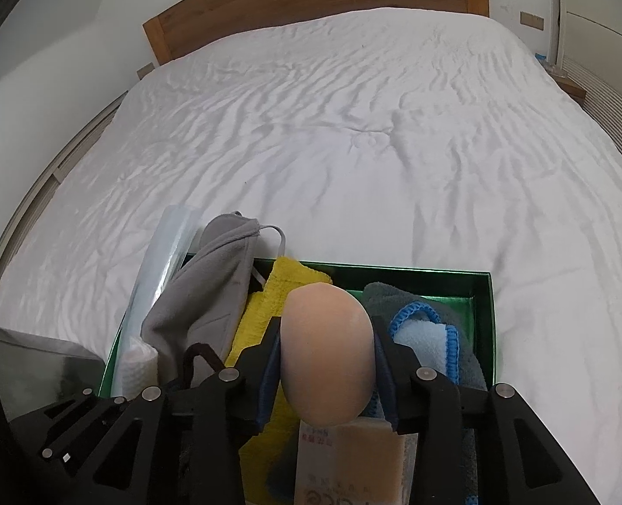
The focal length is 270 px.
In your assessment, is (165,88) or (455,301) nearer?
(455,301)

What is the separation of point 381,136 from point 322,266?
0.604 ft

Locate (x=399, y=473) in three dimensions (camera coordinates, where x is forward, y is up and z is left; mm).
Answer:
(77, -90, -35)

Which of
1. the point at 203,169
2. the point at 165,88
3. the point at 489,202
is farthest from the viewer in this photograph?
the point at 165,88

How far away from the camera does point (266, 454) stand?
119 mm

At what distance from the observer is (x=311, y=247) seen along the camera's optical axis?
205 mm

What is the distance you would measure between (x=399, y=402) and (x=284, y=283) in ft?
0.38

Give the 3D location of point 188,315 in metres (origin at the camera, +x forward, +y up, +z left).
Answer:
(0.179, -0.046, 0.090)

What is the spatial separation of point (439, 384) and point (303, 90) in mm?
474

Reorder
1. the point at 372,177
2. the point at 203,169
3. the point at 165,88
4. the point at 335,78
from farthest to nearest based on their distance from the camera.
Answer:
the point at 165,88
the point at 335,78
the point at 203,169
the point at 372,177

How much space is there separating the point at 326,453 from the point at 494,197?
0.739 ft

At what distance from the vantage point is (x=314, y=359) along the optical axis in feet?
0.30

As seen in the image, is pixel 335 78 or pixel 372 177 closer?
pixel 372 177

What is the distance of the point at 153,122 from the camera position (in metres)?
0.55

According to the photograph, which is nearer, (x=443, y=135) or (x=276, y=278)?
(x=276, y=278)

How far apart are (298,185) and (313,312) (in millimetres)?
176

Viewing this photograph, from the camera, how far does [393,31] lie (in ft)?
1.62

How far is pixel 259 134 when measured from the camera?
334 millimetres

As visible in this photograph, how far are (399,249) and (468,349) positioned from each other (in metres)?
0.09

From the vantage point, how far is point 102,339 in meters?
0.19

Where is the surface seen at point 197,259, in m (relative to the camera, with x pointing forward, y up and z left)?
(0.185, -0.006, 0.083)

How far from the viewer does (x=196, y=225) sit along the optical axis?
235mm

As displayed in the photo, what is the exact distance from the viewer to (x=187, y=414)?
0.06 metres
